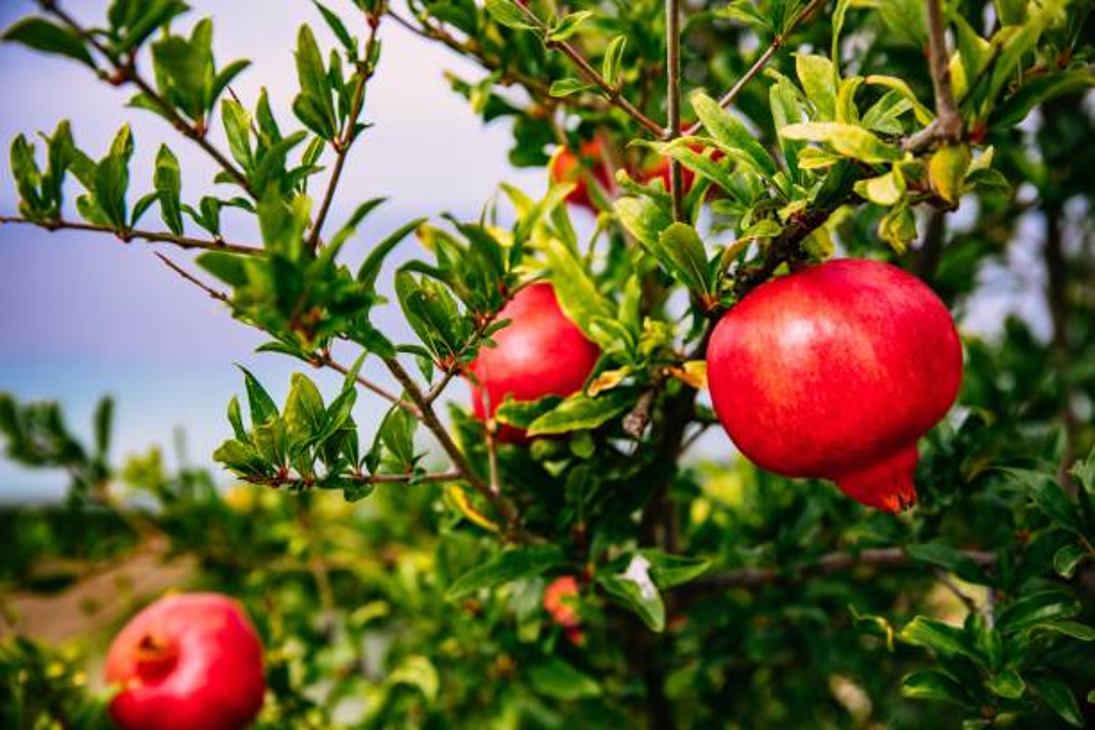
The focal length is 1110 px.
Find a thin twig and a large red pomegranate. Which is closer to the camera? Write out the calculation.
Thin twig: pixel (820, 569), depth: about 57.5 cm
Large red pomegranate: pixel (838, 376), depth: about 36.4 cm
Comparison: 36.4 < 57.5
Answer: large red pomegranate
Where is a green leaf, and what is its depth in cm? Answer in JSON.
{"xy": [507, 569], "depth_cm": 47.7}
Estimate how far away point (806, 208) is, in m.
0.385
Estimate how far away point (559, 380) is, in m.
0.484
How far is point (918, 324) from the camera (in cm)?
37.0
